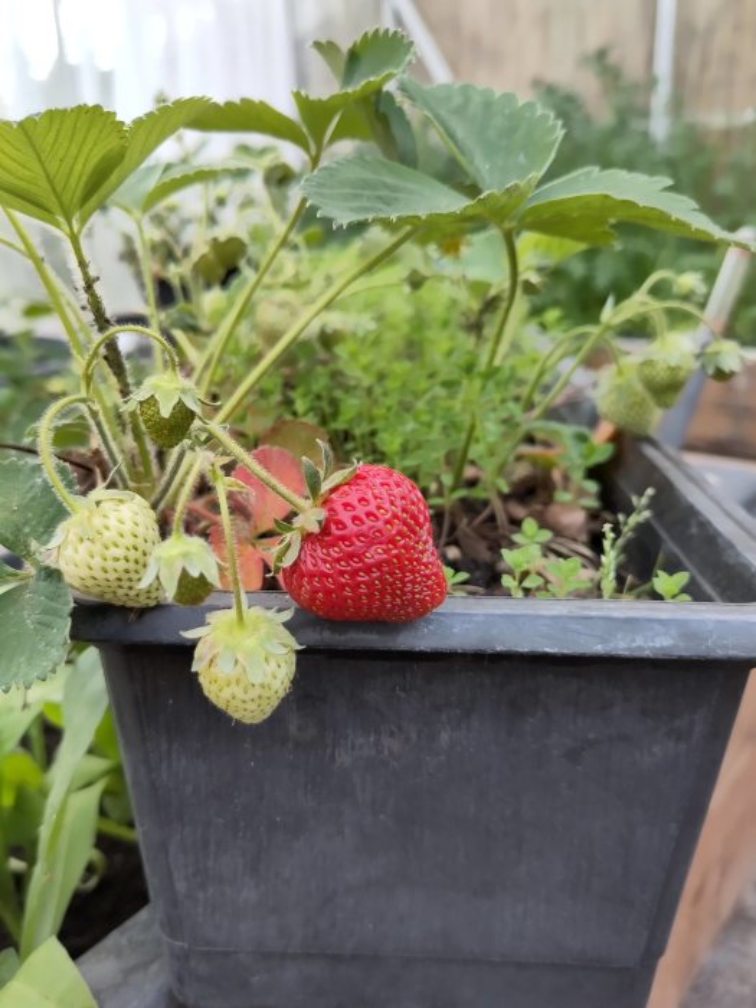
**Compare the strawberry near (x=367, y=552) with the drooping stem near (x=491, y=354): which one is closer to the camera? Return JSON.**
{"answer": "strawberry"}

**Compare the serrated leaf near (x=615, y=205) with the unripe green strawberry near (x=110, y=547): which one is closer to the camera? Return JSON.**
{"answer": "unripe green strawberry"}

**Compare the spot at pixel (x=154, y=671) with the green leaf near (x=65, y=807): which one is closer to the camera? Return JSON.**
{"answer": "spot at pixel (x=154, y=671)"}

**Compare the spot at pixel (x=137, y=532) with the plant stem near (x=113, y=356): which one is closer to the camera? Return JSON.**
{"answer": "spot at pixel (x=137, y=532)"}

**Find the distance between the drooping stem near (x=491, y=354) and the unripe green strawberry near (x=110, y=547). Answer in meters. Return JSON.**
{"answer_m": 0.166}

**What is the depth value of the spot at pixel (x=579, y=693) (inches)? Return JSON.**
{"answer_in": 12.5}

